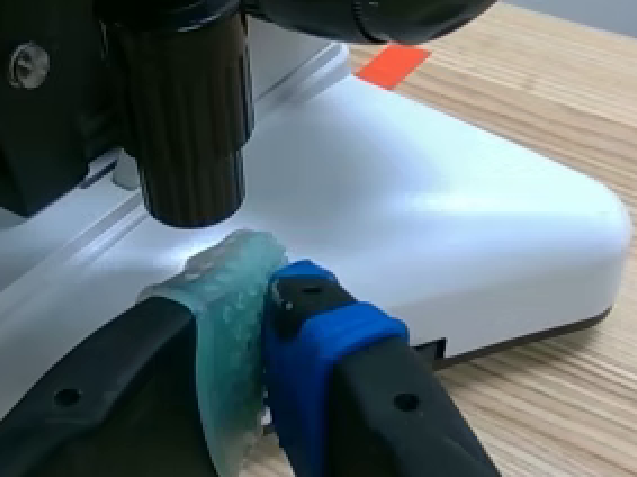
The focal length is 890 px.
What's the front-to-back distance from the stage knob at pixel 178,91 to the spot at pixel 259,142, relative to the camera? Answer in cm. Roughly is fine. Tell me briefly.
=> 9 centimetres more distance.
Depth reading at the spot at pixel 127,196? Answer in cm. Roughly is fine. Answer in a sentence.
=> It's roughly 21 centimetres from the lens.
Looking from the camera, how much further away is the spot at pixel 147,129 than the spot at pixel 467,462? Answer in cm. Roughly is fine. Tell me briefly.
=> Something like 8 centimetres.
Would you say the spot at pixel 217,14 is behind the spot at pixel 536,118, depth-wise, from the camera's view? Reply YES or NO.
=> NO
